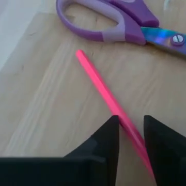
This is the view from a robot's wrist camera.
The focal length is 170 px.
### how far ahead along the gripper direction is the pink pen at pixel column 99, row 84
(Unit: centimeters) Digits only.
1.6

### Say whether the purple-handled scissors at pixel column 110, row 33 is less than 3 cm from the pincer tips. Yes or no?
No

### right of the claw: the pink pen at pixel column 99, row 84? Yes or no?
No

